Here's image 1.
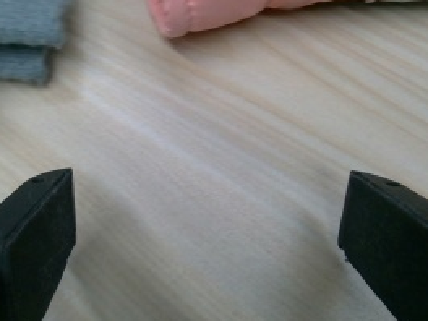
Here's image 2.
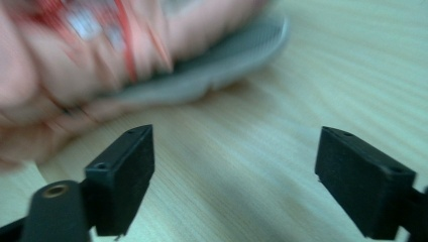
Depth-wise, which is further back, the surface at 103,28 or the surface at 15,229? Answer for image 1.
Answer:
the surface at 103,28
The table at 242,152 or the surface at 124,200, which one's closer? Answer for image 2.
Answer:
the surface at 124,200
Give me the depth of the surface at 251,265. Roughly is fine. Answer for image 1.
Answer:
11cm
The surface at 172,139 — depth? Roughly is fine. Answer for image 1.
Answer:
12cm
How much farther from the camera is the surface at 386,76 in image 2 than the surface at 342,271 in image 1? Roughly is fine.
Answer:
4cm
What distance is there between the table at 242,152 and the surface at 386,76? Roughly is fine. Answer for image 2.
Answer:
11cm
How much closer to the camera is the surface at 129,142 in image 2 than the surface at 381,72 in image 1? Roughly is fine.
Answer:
7cm
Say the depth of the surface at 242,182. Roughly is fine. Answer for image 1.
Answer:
12cm
